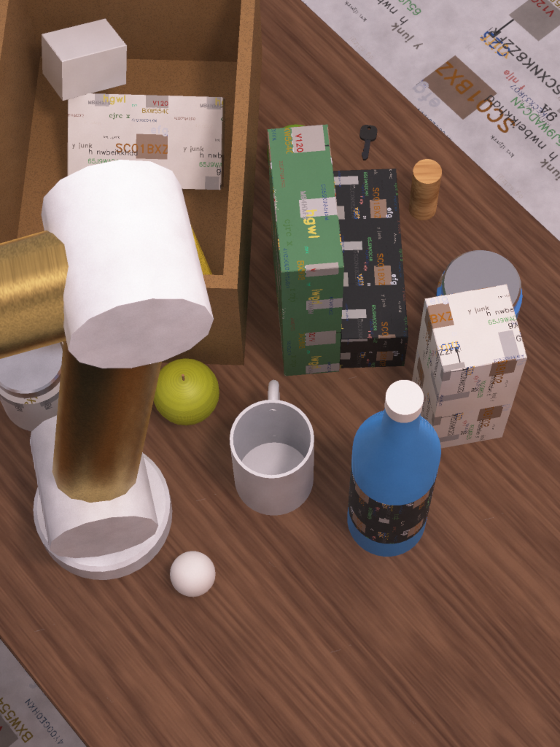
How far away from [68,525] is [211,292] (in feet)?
0.818

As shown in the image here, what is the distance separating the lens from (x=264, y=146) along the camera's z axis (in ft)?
5.468

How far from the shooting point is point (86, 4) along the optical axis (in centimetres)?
162.5

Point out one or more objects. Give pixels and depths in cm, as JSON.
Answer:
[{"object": "key", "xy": [367, 138], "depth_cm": 166.4}]

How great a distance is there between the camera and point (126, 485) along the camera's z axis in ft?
4.416

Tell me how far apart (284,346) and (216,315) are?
0.256 ft

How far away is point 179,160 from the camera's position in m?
1.605

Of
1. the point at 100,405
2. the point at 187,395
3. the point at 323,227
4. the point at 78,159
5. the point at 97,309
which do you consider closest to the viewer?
the point at 97,309

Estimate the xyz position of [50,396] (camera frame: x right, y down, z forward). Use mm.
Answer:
(-218, 22, 1465)

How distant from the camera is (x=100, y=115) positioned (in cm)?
160.1

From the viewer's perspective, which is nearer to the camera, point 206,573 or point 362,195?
point 206,573

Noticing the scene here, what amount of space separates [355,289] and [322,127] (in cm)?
18.2

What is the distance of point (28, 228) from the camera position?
162.7 cm

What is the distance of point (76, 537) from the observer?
1373 millimetres

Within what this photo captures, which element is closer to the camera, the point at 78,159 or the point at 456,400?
the point at 456,400

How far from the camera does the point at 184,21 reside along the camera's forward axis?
1.646m

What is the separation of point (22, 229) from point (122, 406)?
50.4cm

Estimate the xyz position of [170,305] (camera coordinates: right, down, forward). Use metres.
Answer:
(-0.072, -0.045, 1.012)
